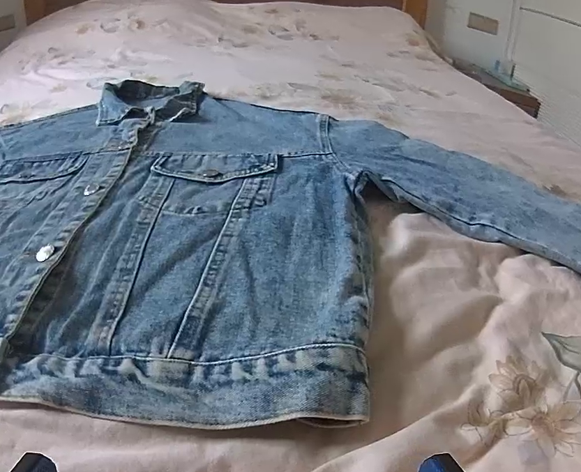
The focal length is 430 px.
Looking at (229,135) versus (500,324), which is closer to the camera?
(500,324)

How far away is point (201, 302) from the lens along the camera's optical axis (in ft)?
0.908

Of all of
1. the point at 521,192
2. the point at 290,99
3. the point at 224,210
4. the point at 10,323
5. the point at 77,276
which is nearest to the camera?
the point at 10,323

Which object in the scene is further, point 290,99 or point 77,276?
point 290,99

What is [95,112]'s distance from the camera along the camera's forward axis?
61.0 centimetres

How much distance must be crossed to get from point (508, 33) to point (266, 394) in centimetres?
232.6

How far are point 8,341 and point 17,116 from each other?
0.602m

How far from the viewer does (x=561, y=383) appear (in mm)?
250

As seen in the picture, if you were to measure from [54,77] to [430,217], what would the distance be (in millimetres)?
937

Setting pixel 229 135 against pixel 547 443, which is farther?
pixel 229 135

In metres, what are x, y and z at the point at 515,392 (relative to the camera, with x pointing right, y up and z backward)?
(0.150, -0.093, -0.242)

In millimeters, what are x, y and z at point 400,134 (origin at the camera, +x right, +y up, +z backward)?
(147, 139, -557)

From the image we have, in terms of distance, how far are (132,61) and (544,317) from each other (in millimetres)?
1026

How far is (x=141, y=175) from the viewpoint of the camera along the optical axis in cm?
42.7

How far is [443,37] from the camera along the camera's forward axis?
1.900m

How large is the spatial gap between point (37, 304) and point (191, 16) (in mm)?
1330

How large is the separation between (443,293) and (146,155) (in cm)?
34.6

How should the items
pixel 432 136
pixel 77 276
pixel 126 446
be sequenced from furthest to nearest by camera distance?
1. pixel 432 136
2. pixel 77 276
3. pixel 126 446

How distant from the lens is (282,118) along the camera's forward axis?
575 mm

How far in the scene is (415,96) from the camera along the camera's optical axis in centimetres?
80.4

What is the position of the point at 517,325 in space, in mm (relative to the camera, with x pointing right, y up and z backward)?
(176, -59, -296)

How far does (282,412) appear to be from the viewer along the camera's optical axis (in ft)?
0.668

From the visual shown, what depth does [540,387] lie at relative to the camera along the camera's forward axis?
0.246 m
